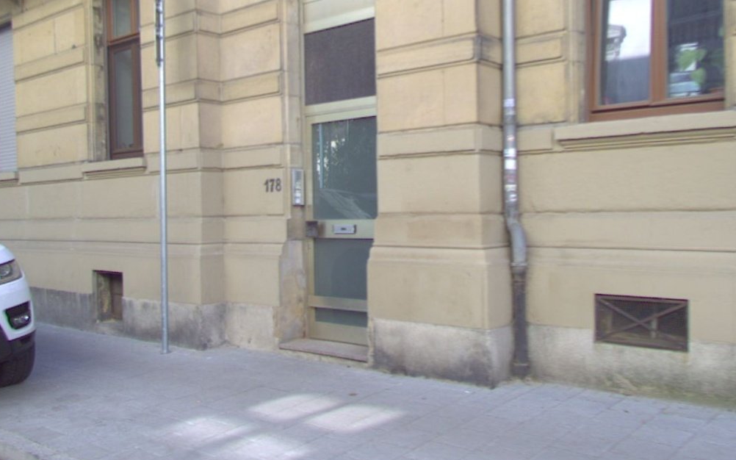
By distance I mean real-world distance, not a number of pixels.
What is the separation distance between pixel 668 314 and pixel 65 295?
6.60m

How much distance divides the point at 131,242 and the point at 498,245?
4.22 m

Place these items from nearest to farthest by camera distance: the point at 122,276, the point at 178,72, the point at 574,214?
the point at 574,214
the point at 178,72
the point at 122,276

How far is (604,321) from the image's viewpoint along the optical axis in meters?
5.37

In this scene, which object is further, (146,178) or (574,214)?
(146,178)

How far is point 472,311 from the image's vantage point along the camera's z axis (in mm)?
5452

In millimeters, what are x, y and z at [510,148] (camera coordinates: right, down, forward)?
(1103, -616, 5739)

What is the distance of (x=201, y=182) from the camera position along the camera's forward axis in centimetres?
720

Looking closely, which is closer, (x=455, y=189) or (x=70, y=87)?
(x=455, y=189)

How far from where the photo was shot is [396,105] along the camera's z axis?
6.00m

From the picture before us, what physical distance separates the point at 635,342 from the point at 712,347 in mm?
636

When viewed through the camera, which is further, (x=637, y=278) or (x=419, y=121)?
(x=419, y=121)

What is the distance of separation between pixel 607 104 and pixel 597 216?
93cm

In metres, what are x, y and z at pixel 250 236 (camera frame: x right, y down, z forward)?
(-1.15, 0.06, 7.11)

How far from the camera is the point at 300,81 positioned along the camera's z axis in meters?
6.95

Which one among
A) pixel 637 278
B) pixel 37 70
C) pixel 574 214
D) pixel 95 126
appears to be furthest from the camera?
pixel 37 70

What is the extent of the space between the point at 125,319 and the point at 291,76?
3.12 meters

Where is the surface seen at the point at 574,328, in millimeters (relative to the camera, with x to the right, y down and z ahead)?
(1507, 700, 5467)

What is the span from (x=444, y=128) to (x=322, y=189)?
166 cm

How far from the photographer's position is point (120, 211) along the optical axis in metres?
8.04

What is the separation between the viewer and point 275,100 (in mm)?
6888

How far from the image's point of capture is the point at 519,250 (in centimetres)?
567

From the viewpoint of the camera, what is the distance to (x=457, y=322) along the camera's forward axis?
5543 millimetres
